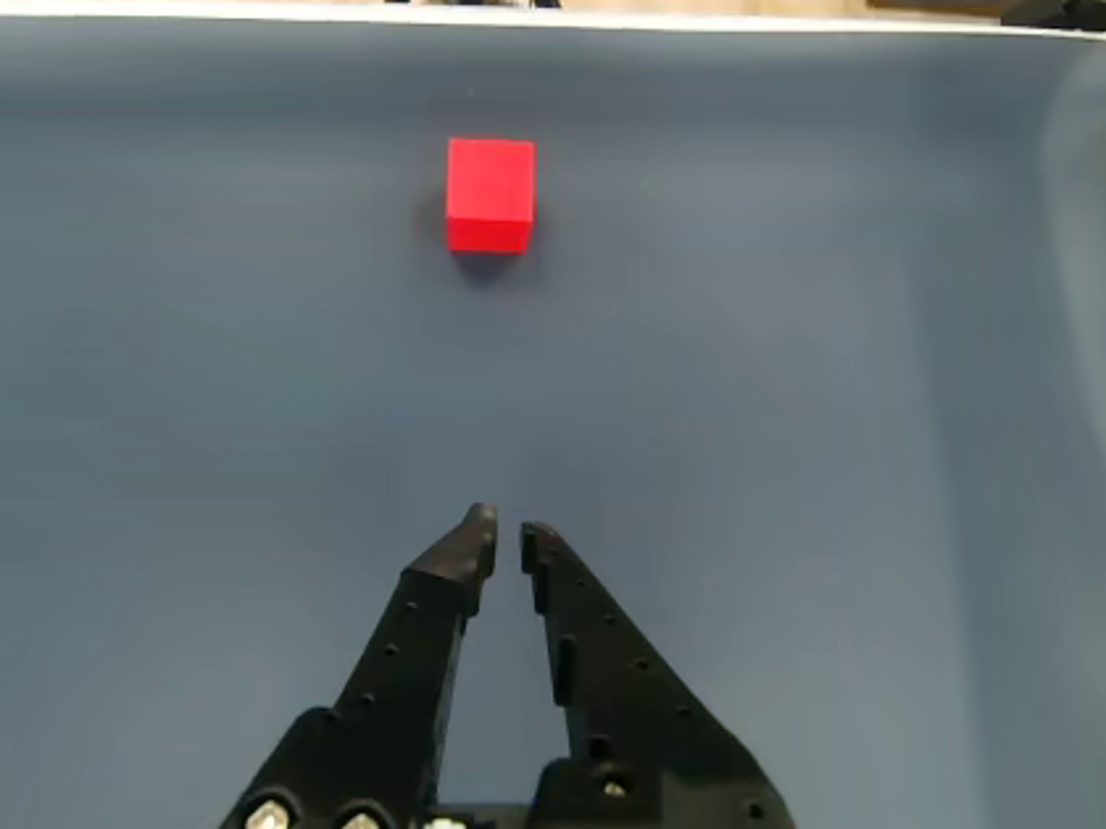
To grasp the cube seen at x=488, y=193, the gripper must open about 3.1 centimetres.
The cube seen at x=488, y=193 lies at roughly 22.1 centimetres from the camera.
